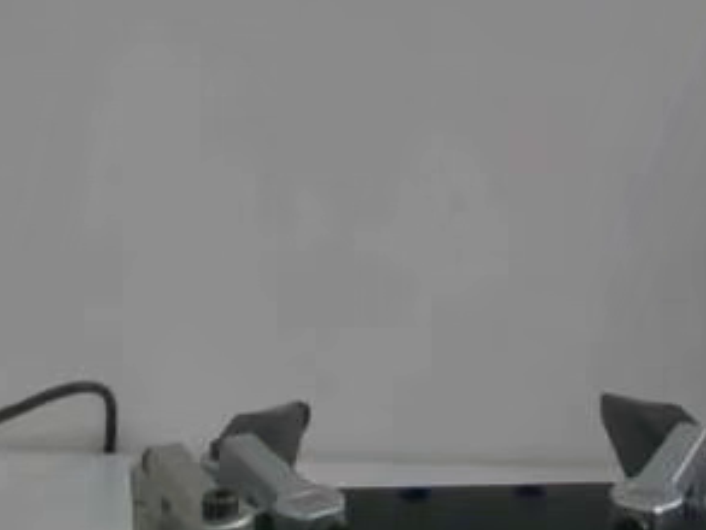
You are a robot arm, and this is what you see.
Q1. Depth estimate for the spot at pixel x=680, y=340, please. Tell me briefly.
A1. I'd say 56.5 cm.

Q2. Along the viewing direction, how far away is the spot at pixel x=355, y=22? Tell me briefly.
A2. Looks like 53.2 cm.

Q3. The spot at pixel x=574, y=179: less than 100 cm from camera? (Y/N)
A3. Y

